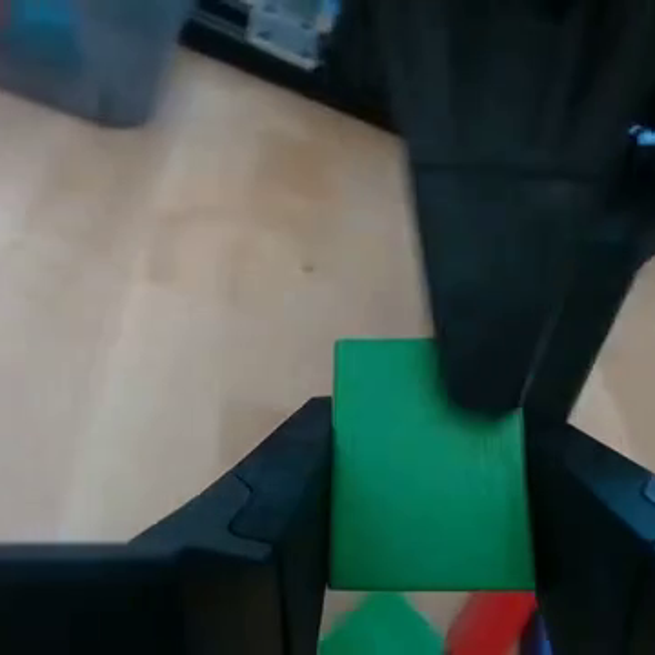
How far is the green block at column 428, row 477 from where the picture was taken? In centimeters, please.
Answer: About 8.5 centimeters from the camera.
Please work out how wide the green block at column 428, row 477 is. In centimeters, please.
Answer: Maybe 2.8 centimeters.
